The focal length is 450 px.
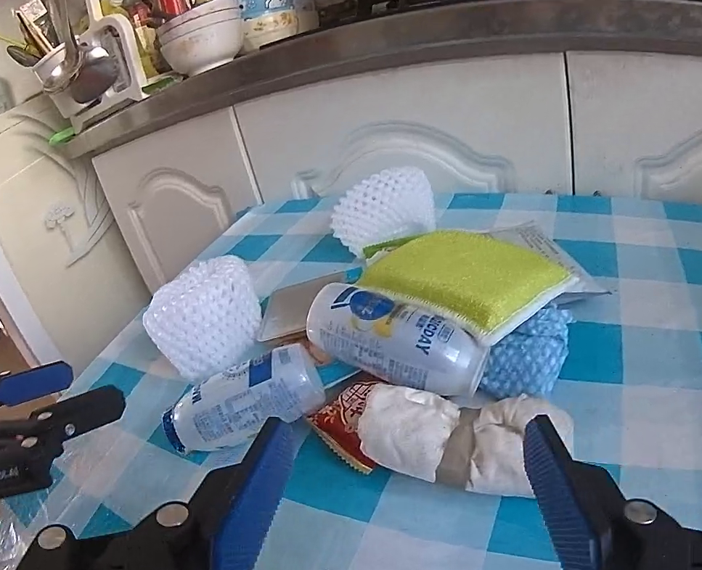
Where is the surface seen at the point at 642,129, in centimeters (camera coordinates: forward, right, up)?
(35.5, 28.2, 16.1)

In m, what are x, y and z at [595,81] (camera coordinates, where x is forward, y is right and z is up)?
(0.353, 0.228, 0.203)

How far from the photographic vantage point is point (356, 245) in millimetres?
383

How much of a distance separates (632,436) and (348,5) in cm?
100.3

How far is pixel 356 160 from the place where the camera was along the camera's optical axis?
52.4cm

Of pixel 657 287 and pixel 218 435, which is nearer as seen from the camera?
pixel 218 435

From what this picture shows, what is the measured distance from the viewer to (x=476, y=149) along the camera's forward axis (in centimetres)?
45.2

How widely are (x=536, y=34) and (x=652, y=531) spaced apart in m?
0.41

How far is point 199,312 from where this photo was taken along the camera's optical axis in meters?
0.27

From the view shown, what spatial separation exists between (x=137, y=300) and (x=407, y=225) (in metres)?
0.81

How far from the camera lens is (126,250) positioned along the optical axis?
3.061 ft

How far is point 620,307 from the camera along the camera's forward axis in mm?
266

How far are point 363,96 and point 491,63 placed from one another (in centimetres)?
14.8

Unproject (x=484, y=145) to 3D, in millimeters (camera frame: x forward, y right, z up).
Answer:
(447, 139, 151)

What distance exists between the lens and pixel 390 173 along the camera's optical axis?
1.264ft

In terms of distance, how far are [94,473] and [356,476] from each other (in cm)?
19.1

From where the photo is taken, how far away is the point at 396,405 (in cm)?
19.1

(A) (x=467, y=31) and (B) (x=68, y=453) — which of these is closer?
(B) (x=68, y=453)

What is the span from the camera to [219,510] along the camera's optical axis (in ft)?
0.25

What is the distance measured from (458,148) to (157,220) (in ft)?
1.80

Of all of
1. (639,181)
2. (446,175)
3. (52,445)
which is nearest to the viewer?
(52,445)

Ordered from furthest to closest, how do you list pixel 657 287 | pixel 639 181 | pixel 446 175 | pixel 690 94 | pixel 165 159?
pixel 165 159, pixel 446 175, pixel 639 181, pixel 690 94, pixel 657 287

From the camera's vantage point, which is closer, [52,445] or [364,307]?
[52,445]
